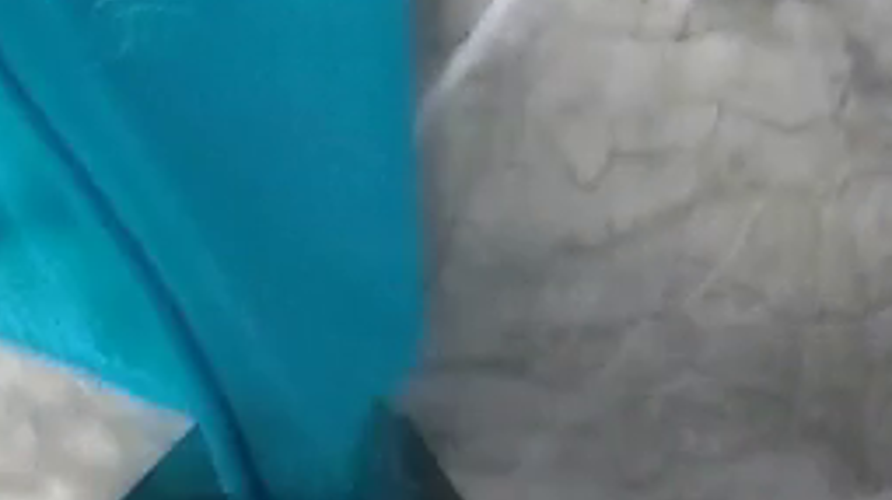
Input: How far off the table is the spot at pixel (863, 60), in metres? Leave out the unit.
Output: 0.000
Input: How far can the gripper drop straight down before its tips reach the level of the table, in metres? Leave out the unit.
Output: 0.022
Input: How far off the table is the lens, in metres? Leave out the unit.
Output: 0.156
